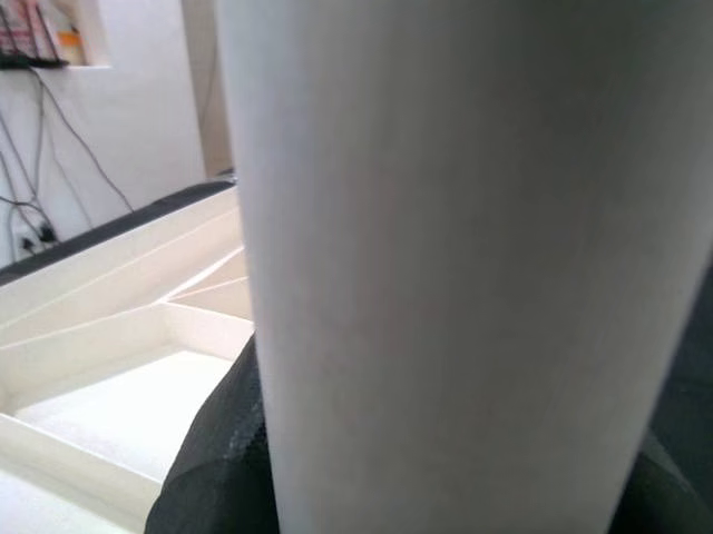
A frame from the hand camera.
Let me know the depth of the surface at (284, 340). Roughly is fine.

2 in.

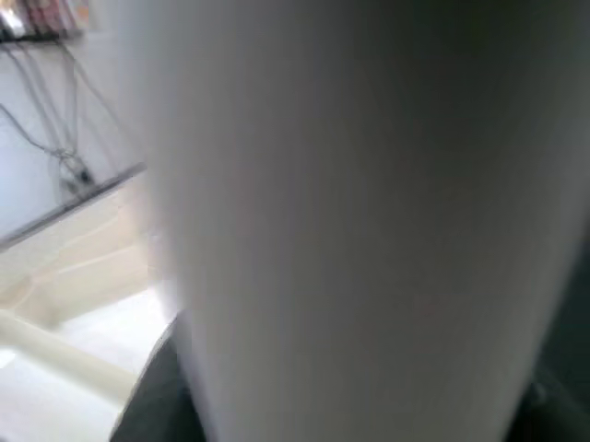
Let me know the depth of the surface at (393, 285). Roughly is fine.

2 in.

